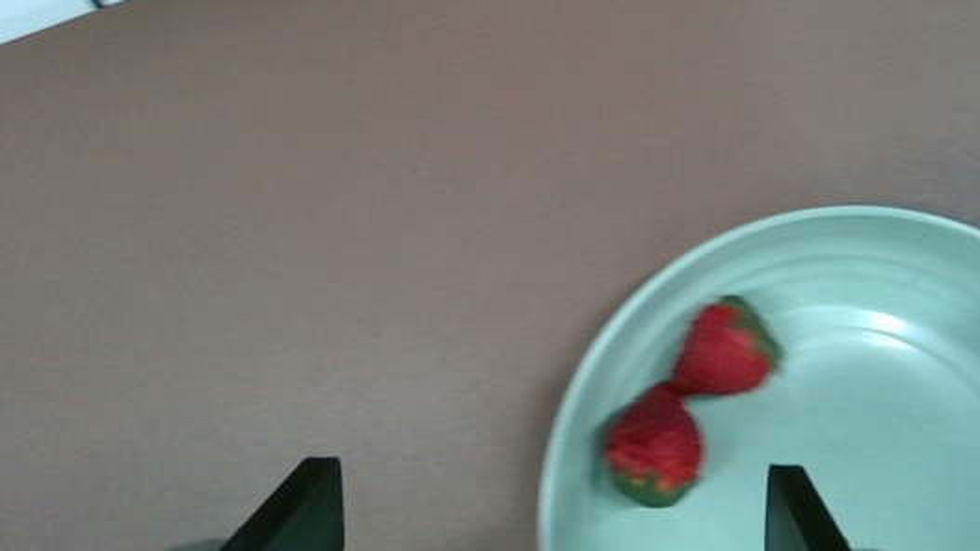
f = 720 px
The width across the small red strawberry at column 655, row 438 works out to 3cm.
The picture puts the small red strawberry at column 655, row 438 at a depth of 22cm.
